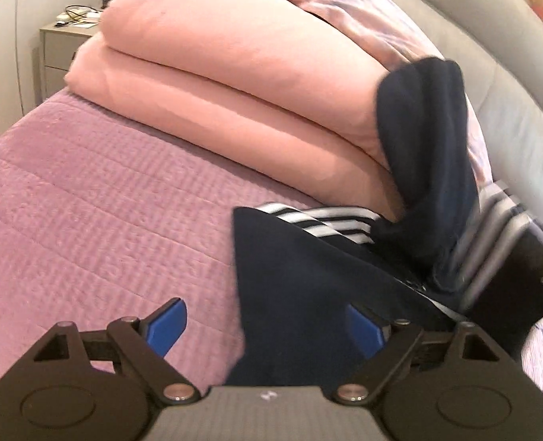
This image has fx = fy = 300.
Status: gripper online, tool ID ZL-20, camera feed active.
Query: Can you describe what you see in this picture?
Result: A dark garment with black-and-white striped parts lies on a pink-covered bed beside folded peach bedding, with a gripper with blue pads in the foreground.
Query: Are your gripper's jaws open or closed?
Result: Open
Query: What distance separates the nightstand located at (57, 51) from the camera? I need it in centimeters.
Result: 76.5 cm.
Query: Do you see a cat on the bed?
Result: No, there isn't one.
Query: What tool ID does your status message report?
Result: ZL-20
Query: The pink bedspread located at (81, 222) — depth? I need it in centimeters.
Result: 24.5 cm.
